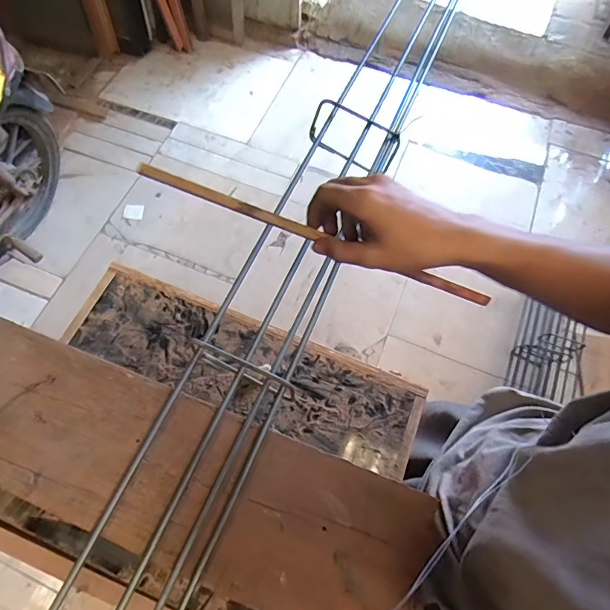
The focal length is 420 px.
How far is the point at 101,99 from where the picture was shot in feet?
6.847

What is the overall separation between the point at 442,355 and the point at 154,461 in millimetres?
1321

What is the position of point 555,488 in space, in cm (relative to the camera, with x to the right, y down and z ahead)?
(18.9, 13.8, 31.8)

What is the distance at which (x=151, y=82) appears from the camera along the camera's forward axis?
209.8 cm

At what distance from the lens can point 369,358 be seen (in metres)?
1.520

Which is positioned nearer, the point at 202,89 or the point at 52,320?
the point at 52,320

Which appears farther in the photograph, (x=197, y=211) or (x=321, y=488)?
(x=197, y=211)

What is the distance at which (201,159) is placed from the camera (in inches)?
74.98

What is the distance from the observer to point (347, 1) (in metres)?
2.224

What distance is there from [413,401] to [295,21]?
232.8cm

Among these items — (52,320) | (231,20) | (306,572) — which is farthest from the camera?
(231,20)

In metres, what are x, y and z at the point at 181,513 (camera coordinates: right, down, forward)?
(-0.106, 0.180, 0.364)

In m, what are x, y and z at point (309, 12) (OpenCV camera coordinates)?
(0.022, -1.545, 2.225)

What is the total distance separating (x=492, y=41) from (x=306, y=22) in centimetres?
97.0

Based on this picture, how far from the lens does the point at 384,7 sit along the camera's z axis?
2.224 metres

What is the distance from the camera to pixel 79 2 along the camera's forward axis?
202.8 cm

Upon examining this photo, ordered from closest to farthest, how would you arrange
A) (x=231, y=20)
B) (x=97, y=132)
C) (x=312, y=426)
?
(x=312, y=426), (x=97, y=132), (x=231, y=20)

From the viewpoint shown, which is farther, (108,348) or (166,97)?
(166,97)

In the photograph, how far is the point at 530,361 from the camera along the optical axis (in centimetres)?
151.0

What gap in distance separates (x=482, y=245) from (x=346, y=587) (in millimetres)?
300

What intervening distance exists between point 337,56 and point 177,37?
84.1cm

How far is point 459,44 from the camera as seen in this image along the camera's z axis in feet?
7.410

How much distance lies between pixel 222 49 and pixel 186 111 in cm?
50.7
